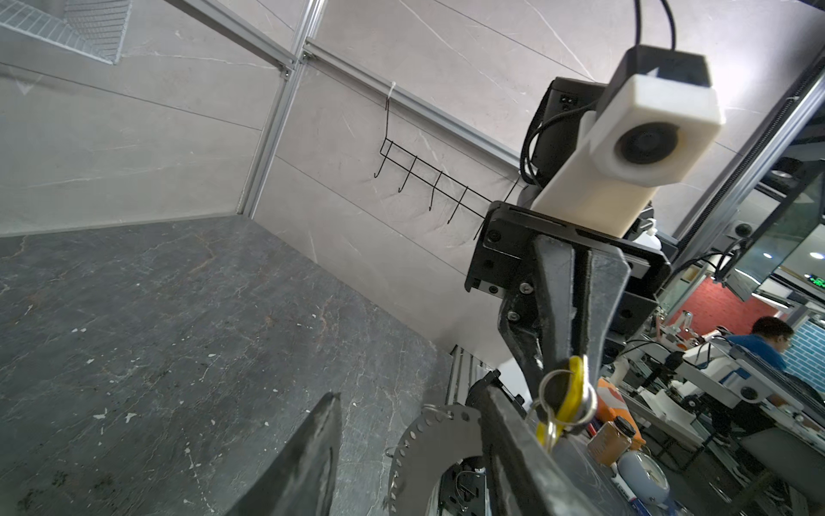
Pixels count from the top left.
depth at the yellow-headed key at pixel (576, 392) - 11 centimeters
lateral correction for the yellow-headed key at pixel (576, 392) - right
